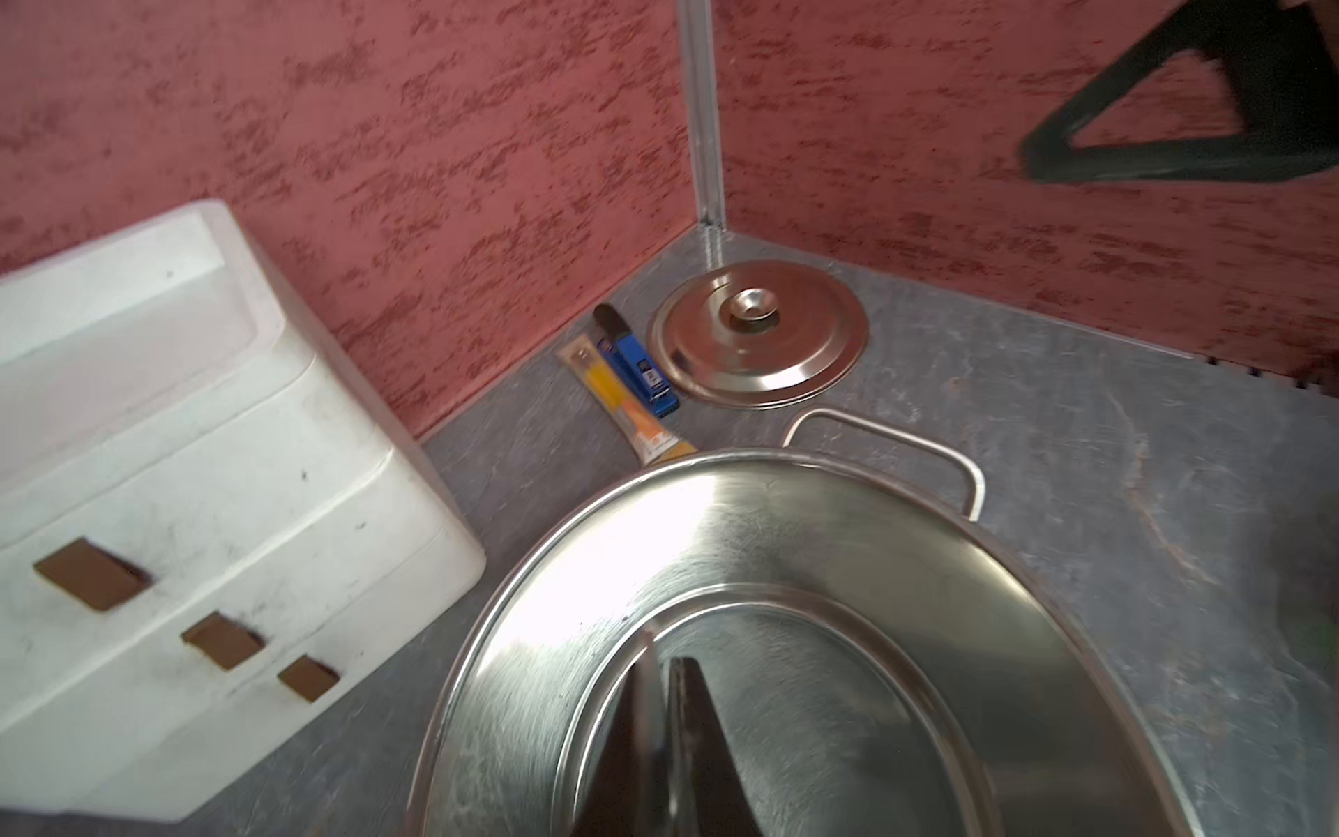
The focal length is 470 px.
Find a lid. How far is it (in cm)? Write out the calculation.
Position in the image: (760, 333)
Opposite edges: (649, 334), (867, 334)
Size in the image = 867 - 649 = 218 px
Actual size: about 25.8 cm
Distance = focal length * actual size / size in the image = 470 * 25.8 / 218 = 55.6 cm
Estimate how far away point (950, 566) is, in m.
0.225
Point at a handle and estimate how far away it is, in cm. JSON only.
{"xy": [834, 413], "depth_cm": 47.7}
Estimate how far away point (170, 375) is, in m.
0.263
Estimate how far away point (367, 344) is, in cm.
49.8
